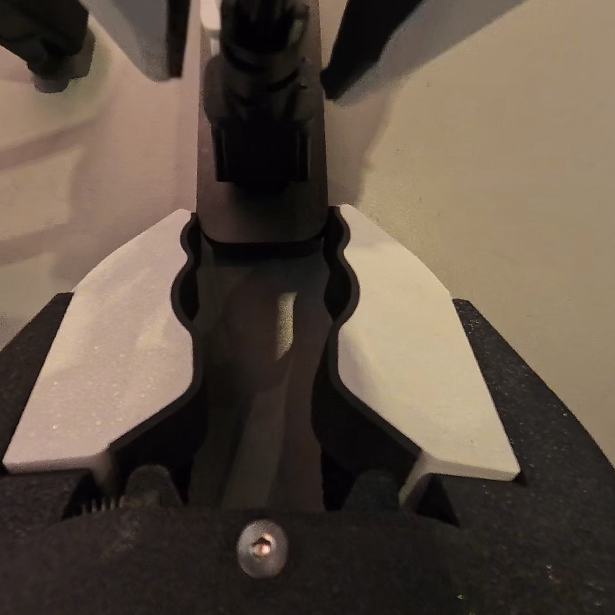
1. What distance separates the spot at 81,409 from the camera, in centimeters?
6.8 centimeters, roughly.
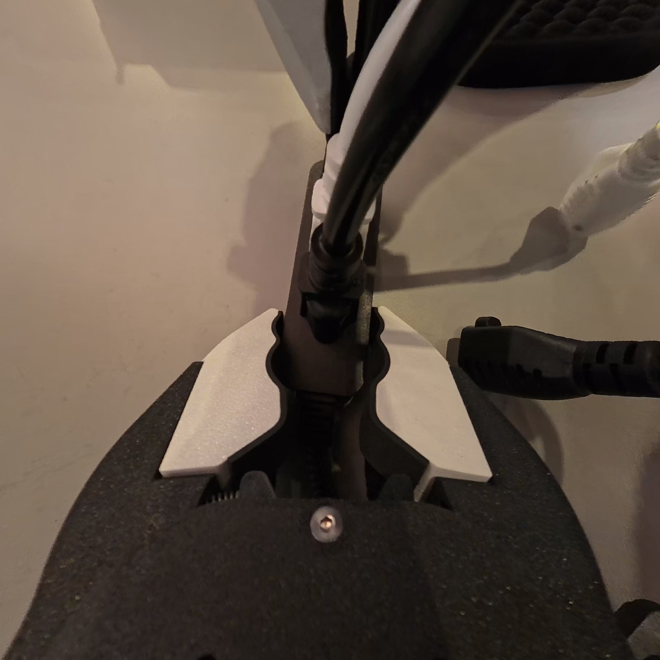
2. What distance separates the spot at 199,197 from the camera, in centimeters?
16.5 centimeters, roughly.
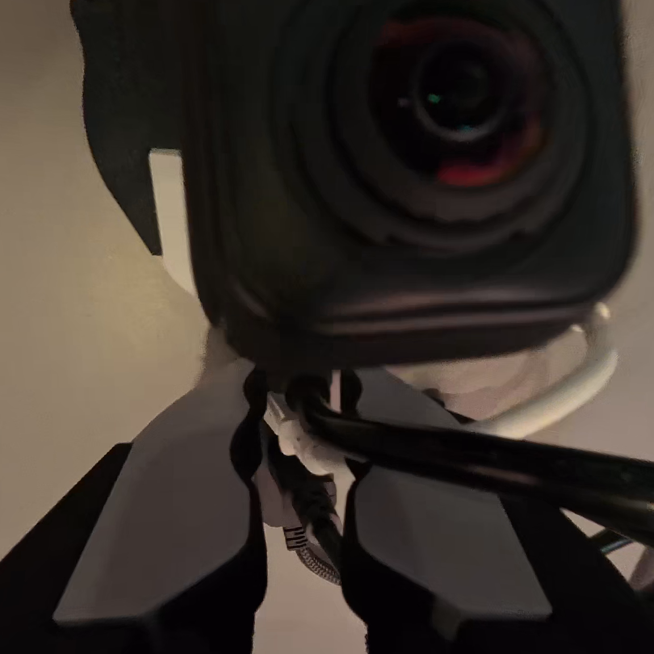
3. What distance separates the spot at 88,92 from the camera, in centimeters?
11.2 centimeters, roughly.
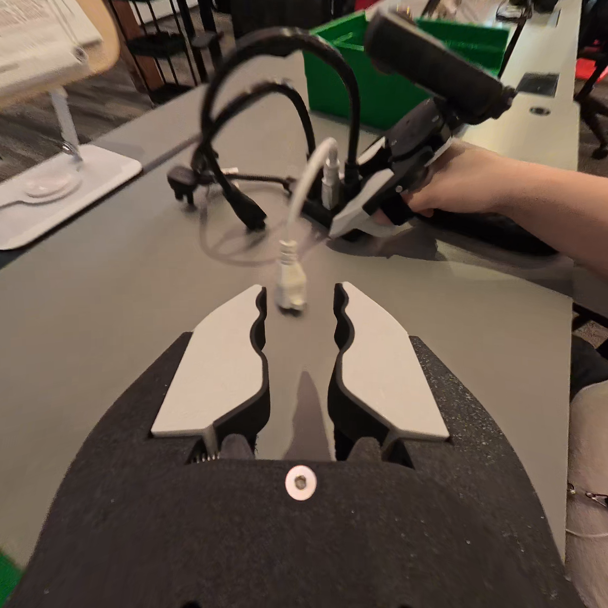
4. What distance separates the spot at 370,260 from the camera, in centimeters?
29.7 centimeters, roughly.
